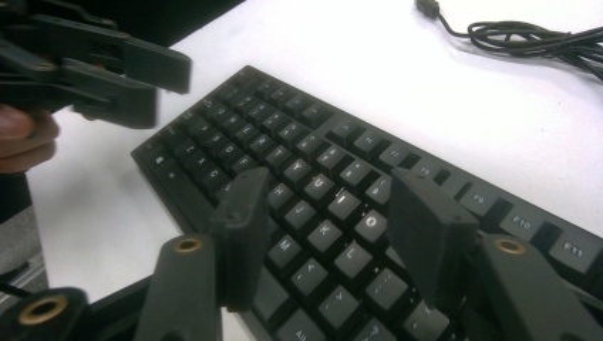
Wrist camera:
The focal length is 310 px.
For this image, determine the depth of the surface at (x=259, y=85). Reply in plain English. I'd say 25.7 cm.
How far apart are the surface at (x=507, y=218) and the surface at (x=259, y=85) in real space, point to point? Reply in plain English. roughly 19.7 cm
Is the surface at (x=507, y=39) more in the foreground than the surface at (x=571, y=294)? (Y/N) N
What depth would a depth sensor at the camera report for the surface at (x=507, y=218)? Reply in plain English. Looks like 13.4 cm.
